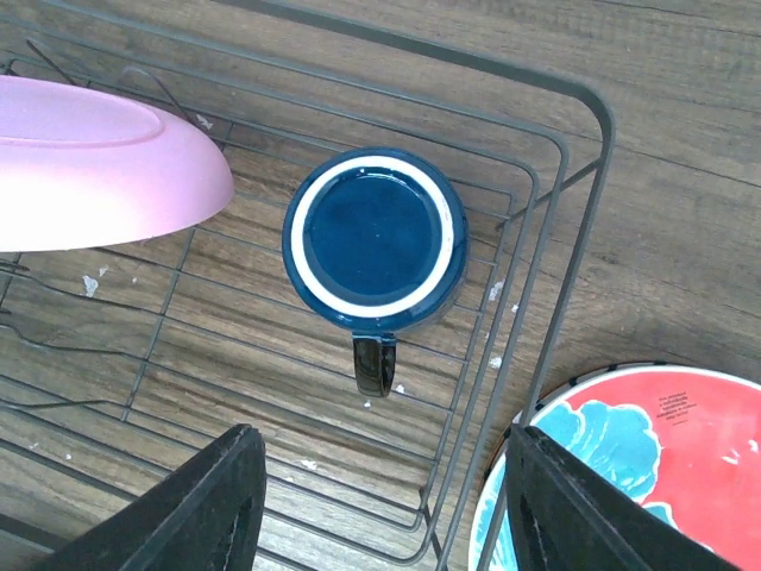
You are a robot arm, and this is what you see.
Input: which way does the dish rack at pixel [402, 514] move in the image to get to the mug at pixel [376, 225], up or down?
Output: up
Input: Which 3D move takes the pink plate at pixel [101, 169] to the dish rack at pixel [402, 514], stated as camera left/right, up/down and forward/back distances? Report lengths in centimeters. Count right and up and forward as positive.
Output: (+12.8, -19.0, +10.0)
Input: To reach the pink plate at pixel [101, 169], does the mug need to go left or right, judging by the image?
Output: left
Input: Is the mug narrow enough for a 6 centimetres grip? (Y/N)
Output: N.
